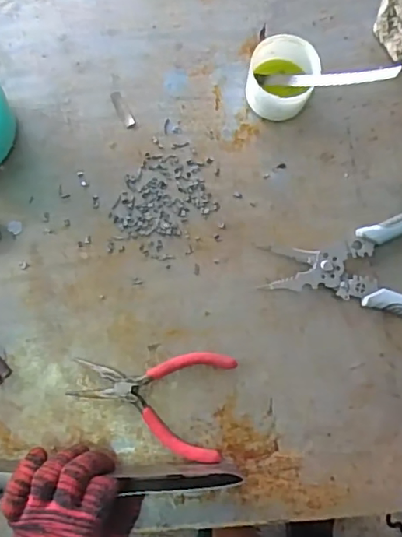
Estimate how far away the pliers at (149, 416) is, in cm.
50.2
